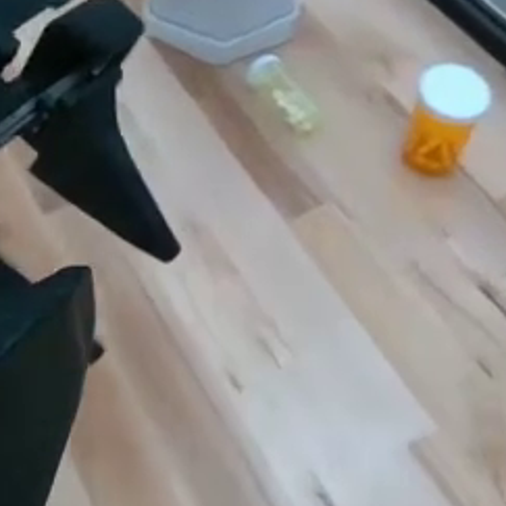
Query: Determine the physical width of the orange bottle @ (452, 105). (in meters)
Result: About 0.038 meters across.
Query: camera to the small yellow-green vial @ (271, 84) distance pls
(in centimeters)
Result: 50.6 centimeters from the camera.
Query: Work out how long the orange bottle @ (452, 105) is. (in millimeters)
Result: It's 75 millimeters long.
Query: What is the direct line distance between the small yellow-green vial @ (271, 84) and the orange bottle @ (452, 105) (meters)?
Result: Straight line: 0.143 meters.
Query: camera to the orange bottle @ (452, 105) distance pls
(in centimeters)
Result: About 41.5 centimeters from the camera.
